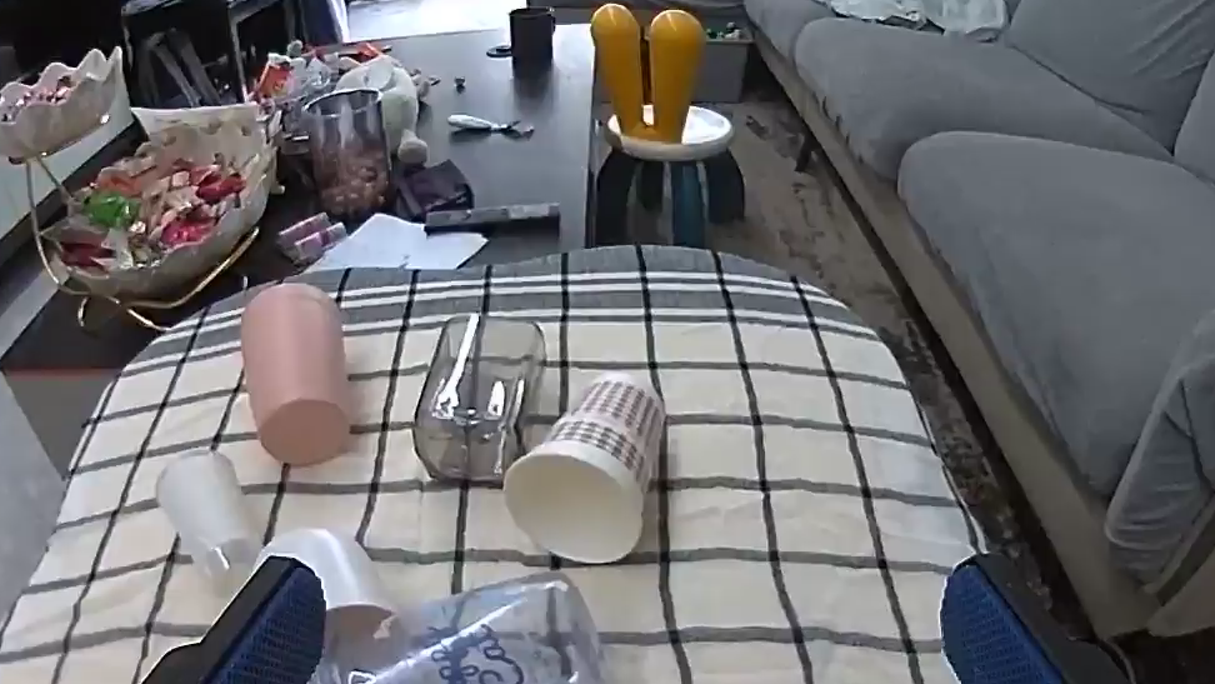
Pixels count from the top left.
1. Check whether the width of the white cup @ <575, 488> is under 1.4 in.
no
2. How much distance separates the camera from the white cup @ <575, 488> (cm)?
roughly 37.5 cm
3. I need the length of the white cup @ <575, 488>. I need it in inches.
roughly 4.0 in
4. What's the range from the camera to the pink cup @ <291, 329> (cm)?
roughly 45.5 cm
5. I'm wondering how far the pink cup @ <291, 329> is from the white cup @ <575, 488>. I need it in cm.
roughly 21.9 cm
